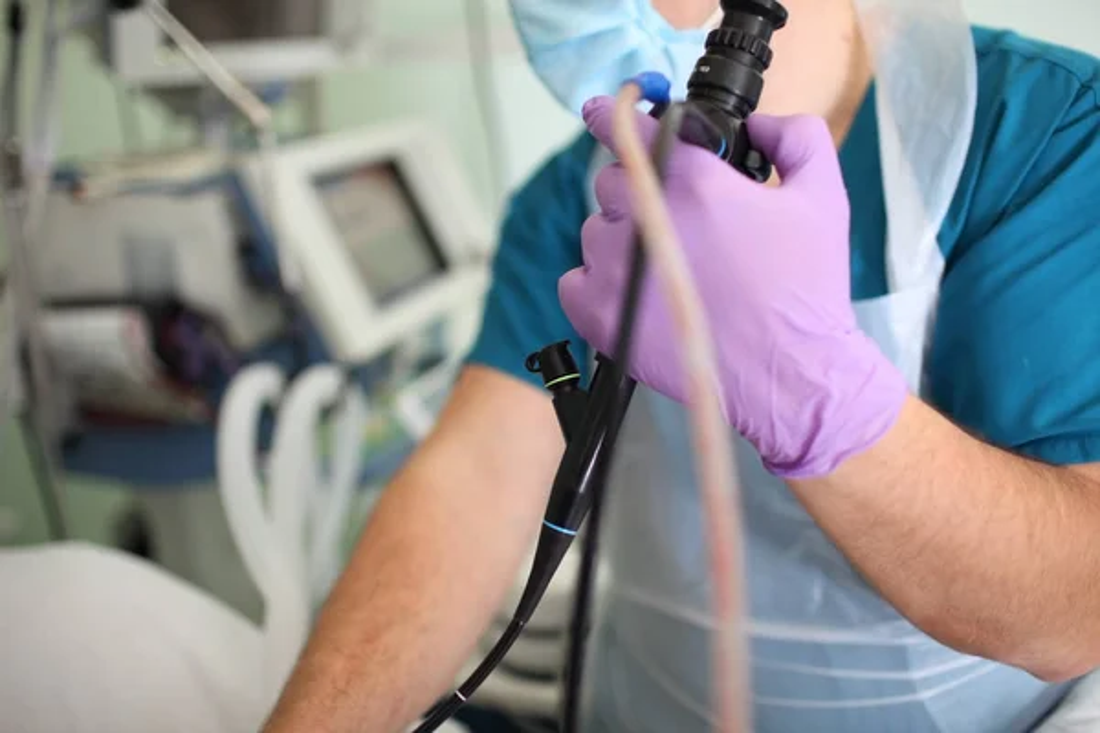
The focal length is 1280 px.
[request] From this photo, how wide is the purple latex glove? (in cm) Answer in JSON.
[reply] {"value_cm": 11.2}
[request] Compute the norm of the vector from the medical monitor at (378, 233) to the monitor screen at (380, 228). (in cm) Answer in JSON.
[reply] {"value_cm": 1.5}
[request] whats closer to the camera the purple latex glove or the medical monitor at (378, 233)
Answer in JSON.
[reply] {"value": "purple latex glove"}
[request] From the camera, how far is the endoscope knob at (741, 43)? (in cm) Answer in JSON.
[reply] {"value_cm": 51.9}
